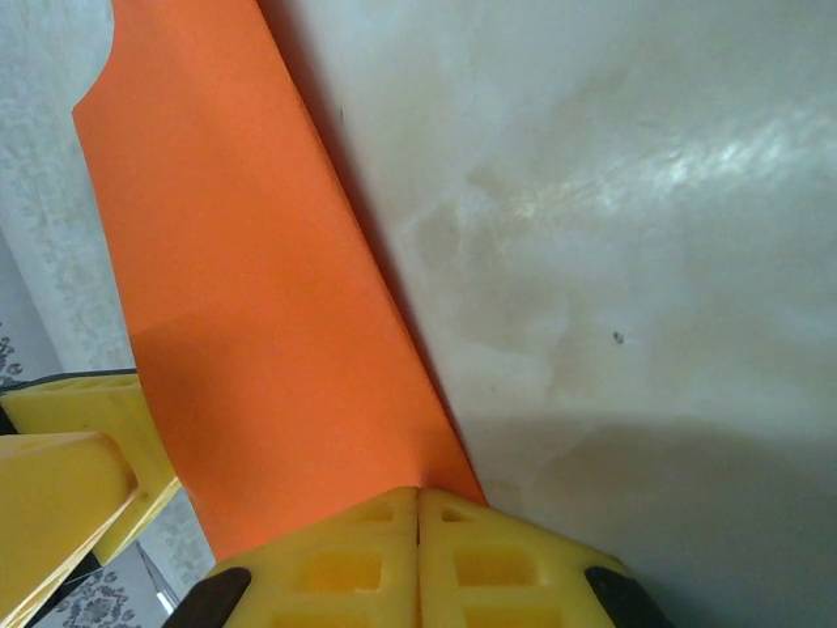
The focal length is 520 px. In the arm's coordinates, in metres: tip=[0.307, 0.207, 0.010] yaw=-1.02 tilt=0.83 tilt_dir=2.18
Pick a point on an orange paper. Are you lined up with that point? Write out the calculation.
Orange paper: pixel (294, 404)
Going straight down, the gripper lands at: (429, 508)
Offset right in the picture ≈ -0.031 m
Offset up in the picture ≈ 0.011 m
Picture right, in the arm's axes = (cos(yaw), sin(yaw)) = (cos(-1.02), sin(-1.02)) = (0.523, -0.852)
Picture up, in the arm's axes = (-sin(yaw), cos(yaw)) = (0.852, 0.523)
Move = offset right × picture right + offset up × picture up = -0.031 × (0.523, -0.852) + 0.011 × (0.852, 0.523) = (-0.007, 0.032) m
Goal = tip + move = (0.307, 0.207) + (-0.007, 0.032) = (0.300, 0.239) m
Length of the move = √((-0.007)² + 0.032²) = 0.033 m
Lined up (within 0.02 m)? 0.033 ≥ 0.02, so no
